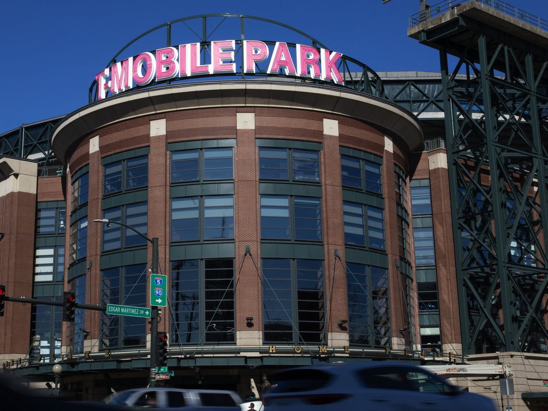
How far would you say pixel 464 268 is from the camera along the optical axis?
5049 centimetres

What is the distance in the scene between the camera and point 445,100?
5255 centimetres

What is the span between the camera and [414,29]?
5259 centimetres

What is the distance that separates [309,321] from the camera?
43761 mm

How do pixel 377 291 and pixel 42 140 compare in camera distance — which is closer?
pixel 377 291

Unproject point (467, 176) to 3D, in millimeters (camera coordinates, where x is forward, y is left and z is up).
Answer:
(52337, -12312, 1833)

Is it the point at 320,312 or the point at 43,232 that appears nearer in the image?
the point at 320,312

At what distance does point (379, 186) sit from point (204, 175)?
35.9 feet

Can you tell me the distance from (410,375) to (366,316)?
3249 centimetres

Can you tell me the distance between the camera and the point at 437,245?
54.4 metres

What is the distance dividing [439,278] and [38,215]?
27962mm

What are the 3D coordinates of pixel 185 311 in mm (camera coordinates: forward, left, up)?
(43091, 4744, -5682)

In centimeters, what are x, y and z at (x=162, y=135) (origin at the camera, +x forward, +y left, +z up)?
(4619, 643, 405)

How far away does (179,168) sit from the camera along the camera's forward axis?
45.6m

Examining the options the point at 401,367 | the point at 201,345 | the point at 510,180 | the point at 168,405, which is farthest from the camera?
the point at 510,180

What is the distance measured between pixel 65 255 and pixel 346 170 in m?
18.6

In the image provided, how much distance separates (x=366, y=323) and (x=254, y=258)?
24.5ft

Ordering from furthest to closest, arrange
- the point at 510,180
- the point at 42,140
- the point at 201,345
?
the point at 42,140, the point at 510,180, the point at 201,345

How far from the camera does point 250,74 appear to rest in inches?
1839

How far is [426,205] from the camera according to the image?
55.2 metres

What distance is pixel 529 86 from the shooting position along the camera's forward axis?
52.8 m

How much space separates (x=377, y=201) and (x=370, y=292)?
18.5ft

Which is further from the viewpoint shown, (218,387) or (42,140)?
(42,140)
